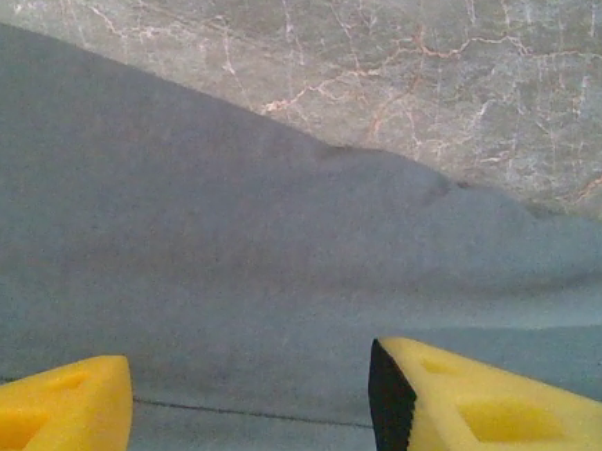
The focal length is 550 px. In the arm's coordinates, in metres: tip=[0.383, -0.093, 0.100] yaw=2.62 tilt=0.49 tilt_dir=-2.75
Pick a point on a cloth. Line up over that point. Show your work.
Cloth: at (29, 206)
Going straight down, the gripper lands at: (168, 257)
Offset right in the picture ≈ -0.042 m
Offset up in the picture ≈ 0.019 m
Picture right, in the arm's axes = (cos(yaw), sin(yaw)) = (cos(2.62), sin(2.62)) = (-0.867, 0.498)
Picture up, in the arm's axes = (-sin(yaw), cos(yaw)) = (-0.498, -0.867)
Move = offset right × picture right + offset up × picture up = -0.042 × (-0.867, 0.498) + 0.019 × (-0.498, -0.867) = (0.027, -0.037) m
New position = tip + move = (0.383, -0.093) + (0.027, -0.037) = (0.410, -0.130) m
Distance to move = √(0.027² + (-0.037)²) = 0.046 m
Lined up before moving (within 0.02 m)? 0.046 ≥ 0.02, so no
